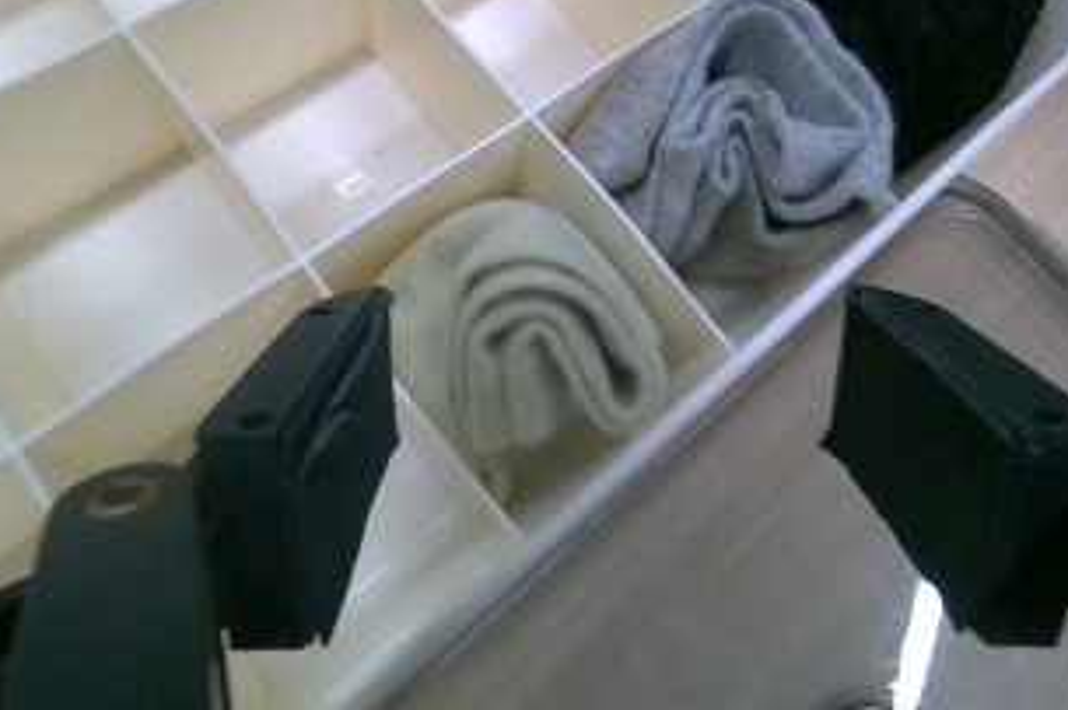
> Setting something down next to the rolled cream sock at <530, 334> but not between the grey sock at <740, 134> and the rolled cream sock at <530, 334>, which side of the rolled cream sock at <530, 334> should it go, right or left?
left
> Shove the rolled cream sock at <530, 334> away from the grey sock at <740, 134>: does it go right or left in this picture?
left
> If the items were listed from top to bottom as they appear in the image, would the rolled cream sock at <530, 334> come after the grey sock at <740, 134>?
yes
